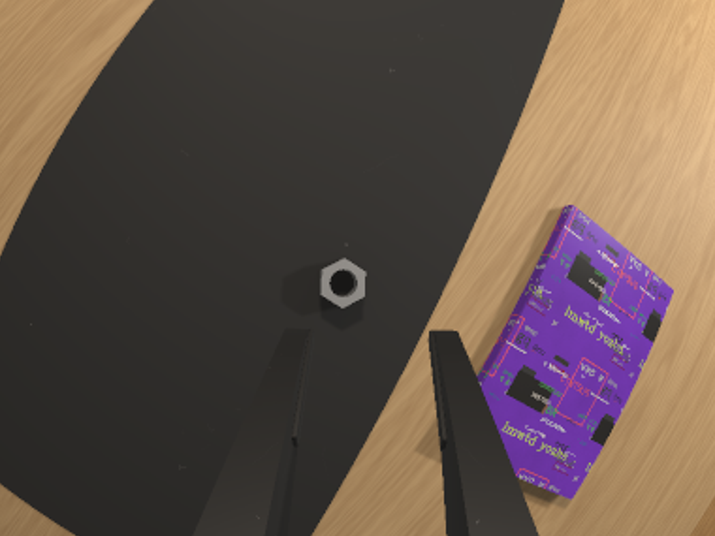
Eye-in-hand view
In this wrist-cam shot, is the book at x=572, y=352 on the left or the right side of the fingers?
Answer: right
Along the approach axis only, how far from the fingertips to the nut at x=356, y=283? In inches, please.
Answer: 5.1 inches
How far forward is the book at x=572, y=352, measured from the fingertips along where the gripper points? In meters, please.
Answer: 0.123 meters
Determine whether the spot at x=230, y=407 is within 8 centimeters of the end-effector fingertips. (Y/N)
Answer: N
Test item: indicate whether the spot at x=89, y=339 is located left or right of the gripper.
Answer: left
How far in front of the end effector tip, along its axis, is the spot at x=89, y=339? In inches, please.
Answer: 3.4 inches
